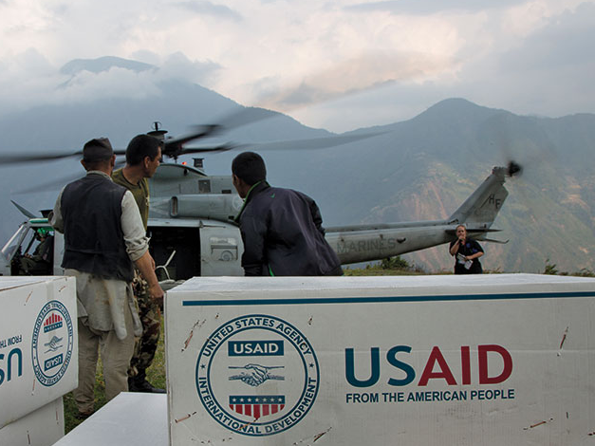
the man wearing cap at pixel (103, 270) how wide
Use meters.
0.53
what length is the man in camouflage pants at pixel (147, 308)
Use meters.
1.76
What's the distance between the man wearing cap at pixel (103, 270) and the camouflage trousers at pixel (147, 328) in meters?
0.74
longest dimension the man wearing cap at pixel (103, 270)
Use meters.
1.58
Could you figure out which of the man wearing cap at pixel (103, 270) and the man in camouflage pants at pixel (147, 308) is farther away?
man in camouflage pants
